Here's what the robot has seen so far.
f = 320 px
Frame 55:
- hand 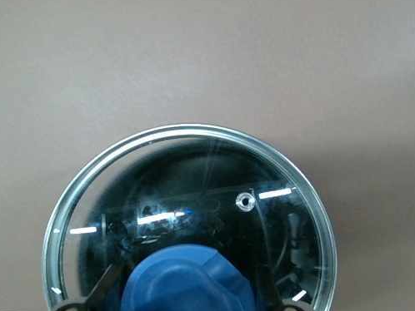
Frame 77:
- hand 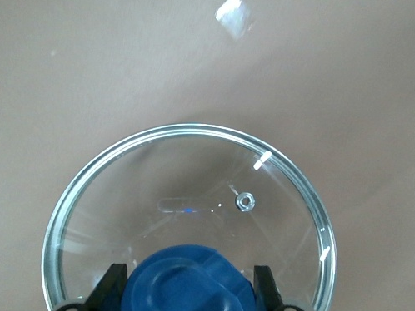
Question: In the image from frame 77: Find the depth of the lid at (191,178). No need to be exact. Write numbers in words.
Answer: Thirty centimetres

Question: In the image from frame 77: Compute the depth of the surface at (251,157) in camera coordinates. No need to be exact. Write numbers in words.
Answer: Thirty centimetres

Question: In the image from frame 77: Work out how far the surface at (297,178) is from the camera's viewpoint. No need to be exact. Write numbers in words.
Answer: Nineteen centimetres

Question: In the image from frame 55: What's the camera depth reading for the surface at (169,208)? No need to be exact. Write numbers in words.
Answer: Nineteen centimetres

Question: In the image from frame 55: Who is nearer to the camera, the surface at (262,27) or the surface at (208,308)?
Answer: The surface at (208,308)

